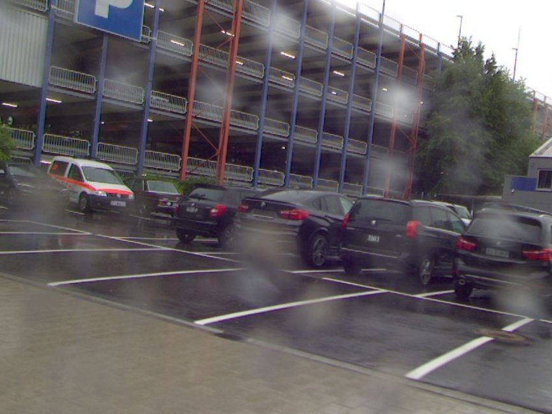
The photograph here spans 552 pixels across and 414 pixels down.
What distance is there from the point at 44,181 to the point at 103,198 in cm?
216

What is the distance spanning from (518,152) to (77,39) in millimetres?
31933

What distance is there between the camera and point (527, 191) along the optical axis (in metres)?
44.2

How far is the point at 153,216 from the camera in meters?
25.8

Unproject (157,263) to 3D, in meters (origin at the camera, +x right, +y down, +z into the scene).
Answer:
(-1.99, 0.94, 11.12)

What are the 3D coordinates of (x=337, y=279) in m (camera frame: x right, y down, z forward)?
(1.13, 1.27, 11.46)

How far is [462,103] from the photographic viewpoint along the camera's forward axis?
45.2 meters

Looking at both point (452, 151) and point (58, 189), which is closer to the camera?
point (58, 189)

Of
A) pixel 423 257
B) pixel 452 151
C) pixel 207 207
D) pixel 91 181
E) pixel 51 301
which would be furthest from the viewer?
pixel 452 151

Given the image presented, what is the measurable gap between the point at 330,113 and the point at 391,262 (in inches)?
1361

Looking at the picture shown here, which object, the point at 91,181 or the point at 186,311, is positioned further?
the point at 91,181

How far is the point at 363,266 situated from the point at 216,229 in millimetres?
3997

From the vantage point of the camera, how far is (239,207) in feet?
44.6

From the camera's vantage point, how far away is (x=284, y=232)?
12687mm

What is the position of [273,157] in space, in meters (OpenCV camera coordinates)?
(-0.02, -3.99, 53.42)

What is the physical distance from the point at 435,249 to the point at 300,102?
111ft

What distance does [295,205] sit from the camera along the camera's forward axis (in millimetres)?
12774

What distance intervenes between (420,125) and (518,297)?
129ft

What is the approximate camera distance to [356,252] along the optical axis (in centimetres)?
1230

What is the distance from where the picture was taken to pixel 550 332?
822 centimetres

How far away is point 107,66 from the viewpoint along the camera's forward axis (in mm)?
37017

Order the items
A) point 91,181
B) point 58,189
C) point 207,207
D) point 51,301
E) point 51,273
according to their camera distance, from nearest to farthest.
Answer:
point 51,301
point 51,273
point 207,207
point 58,189
point 91,181

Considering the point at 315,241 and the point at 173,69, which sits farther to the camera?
the point at 173,69
